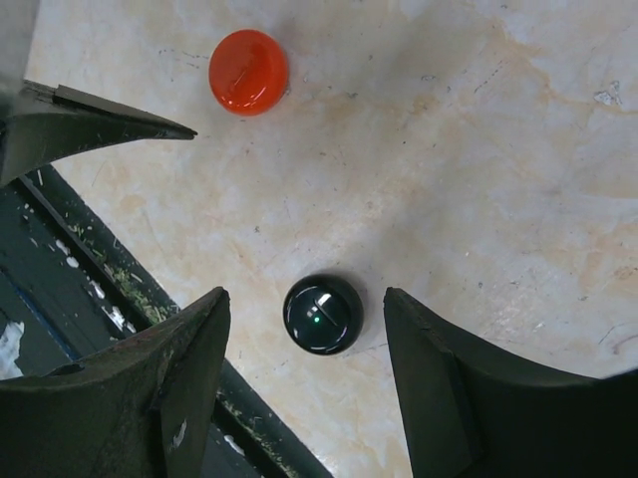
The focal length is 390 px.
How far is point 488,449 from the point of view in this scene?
0.215 ft

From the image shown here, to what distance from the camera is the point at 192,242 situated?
271mm

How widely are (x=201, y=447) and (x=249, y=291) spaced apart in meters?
0.151

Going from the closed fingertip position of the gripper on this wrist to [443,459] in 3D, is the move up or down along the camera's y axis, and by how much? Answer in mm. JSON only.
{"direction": "down", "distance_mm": 28}

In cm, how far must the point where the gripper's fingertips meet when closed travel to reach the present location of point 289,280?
10.4

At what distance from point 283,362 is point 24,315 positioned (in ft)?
0.757

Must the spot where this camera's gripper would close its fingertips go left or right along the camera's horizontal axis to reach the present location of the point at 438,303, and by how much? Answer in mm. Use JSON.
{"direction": "right", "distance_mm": 72}

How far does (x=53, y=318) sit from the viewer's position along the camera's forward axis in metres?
0.316

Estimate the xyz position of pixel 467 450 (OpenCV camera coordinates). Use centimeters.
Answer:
(2.8, 3.9, 7.3)

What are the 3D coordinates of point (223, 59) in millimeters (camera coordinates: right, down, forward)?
(-56, -107, 227)

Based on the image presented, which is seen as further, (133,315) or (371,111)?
(133,315)

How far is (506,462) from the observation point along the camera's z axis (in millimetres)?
63

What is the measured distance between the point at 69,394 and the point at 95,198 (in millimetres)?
285

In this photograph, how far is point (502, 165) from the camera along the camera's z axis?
0.678 feet

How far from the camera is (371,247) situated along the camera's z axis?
233 mm

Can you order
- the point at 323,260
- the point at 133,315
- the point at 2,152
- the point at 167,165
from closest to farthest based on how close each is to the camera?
the point at 2,152
the point at 323,260
the point at 167,165
the point at 133,315

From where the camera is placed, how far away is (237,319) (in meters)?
0.266

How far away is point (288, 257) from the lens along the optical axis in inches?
9.85

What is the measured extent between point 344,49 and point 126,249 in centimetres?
21.4

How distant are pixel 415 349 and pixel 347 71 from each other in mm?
177

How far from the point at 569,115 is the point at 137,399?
223 millimetres

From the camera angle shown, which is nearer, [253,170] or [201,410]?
[201,410]

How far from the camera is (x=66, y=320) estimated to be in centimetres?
31.3

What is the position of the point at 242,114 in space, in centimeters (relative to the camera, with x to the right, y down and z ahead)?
(-4.6, -7.8, 23.6)

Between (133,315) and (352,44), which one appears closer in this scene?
(352,44)

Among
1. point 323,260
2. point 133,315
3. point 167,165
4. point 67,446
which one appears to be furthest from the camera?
point 133,315

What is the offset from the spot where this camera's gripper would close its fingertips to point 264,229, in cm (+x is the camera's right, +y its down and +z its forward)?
(-3.1, -2.8, 10.4)
